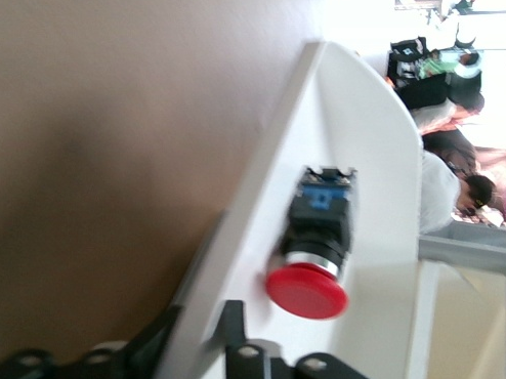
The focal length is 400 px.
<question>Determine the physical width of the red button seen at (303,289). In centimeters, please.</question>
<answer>3.5 cm</answer>
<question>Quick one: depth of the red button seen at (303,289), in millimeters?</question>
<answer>179 mm</answer>
